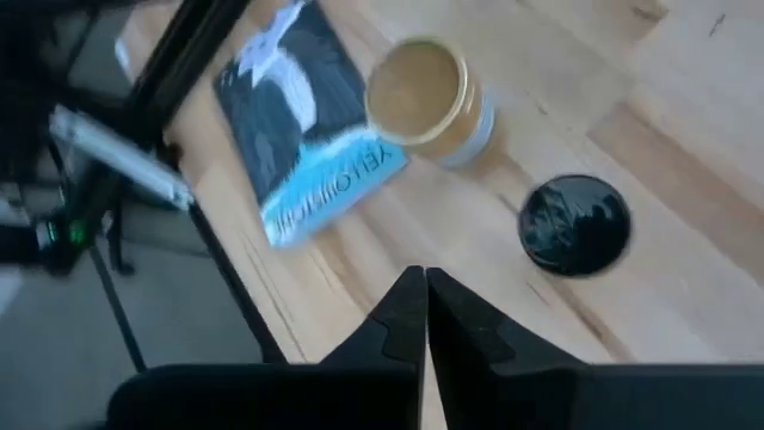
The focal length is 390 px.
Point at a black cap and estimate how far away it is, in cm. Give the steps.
Position in the image: (574, 222)
Edge pixels: (574, 174), (574, 275)
Span in pixels = 275 - 174 = 101 px
Physical span: about 6.7 cm
Distance from the camera = focal length * physical span / span in pixels = 390 * 6.7 / 101 = 25.9 cm
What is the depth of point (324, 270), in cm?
35.4
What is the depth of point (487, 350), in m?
0.06
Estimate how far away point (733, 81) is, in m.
0.22
